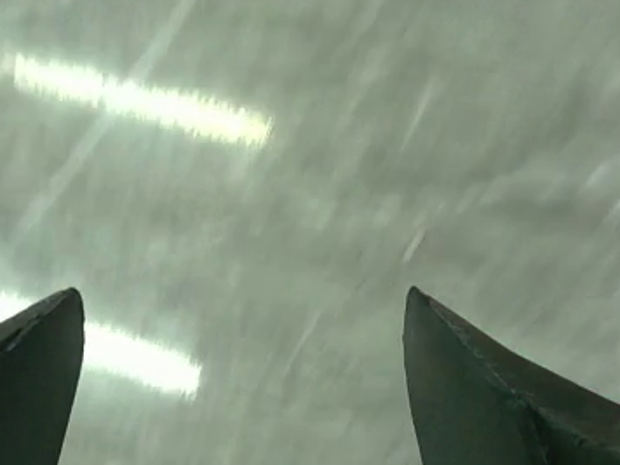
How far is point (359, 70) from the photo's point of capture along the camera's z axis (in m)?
0.31

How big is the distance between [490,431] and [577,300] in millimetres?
225

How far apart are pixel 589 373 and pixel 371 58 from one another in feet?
0.55

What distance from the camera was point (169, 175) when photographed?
325 mm

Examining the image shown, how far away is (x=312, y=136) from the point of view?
0.32 m

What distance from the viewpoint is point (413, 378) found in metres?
0.14

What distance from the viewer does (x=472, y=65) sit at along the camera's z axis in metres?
0.31

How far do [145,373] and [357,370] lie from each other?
102 millimetres

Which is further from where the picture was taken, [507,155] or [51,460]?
[507,155]

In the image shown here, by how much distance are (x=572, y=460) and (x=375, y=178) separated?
0.810 ft

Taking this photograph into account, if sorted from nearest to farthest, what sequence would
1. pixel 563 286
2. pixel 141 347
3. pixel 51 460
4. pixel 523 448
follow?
pixel 523 448 < pixel 51 460 < pixel 563 286 < pixel 141 347

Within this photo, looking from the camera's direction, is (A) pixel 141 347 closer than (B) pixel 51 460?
No

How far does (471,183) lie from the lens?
30.6 cm

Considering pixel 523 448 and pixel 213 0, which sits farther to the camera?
pixel 213 0

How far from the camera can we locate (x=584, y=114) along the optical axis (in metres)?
0.30

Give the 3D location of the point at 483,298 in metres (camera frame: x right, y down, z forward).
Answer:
(0.075, 0.029, 0.305)

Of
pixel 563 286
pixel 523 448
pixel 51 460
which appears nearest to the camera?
pixel 523 448

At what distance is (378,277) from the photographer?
311mm

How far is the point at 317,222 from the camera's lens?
12.41 inches

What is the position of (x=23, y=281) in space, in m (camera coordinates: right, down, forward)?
(-0.144, 0.025, 0.335)

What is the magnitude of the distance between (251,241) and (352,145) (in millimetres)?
64

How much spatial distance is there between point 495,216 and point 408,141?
0.165ft

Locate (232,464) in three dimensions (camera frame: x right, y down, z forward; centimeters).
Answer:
(-3.7, 10.8, 32.0)
